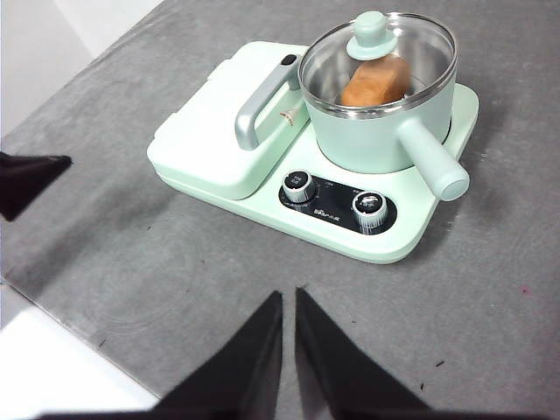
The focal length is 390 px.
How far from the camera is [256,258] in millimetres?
466

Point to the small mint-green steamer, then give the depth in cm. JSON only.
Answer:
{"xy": [377, 131], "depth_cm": 37.5}

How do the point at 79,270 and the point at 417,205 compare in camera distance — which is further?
the point at 79,270

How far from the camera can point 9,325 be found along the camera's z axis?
49.8cm

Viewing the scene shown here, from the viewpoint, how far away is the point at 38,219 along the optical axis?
1.996ft

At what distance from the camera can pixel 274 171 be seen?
46.8 centimetres

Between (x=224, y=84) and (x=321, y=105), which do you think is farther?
(x=224, y=84)

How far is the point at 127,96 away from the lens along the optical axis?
29.96 inches

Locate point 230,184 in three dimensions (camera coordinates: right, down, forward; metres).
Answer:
(-0.063, -0.027, 0.438)

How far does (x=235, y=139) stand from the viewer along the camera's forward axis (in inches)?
18.39

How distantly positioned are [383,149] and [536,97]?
262mm

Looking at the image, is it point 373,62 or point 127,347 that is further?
point 127,347

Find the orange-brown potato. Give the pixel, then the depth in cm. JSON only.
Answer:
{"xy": [377, 80], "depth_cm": 39.2}

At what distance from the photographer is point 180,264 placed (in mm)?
490

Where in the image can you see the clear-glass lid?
(379, 60)

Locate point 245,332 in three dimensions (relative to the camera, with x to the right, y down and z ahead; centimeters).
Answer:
(-1.0, 3.0, 9.4)

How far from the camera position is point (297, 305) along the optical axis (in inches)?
4.40

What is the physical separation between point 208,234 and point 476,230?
313mm

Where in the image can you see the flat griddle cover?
(227, 122)

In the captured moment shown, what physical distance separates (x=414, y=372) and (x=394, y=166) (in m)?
0.20

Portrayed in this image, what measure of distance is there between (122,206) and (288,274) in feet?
0.94
